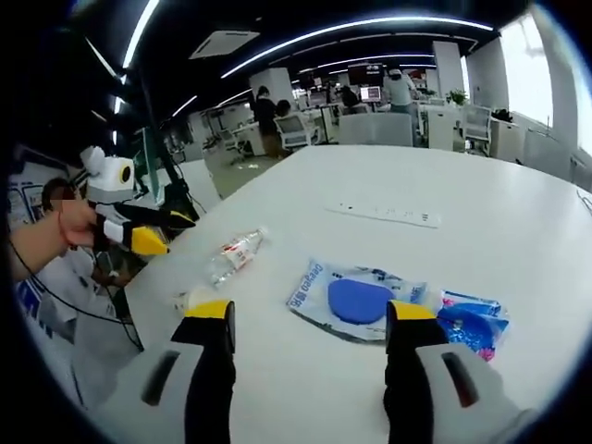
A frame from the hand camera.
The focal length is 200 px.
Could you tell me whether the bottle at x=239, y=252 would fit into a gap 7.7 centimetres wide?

Yes.

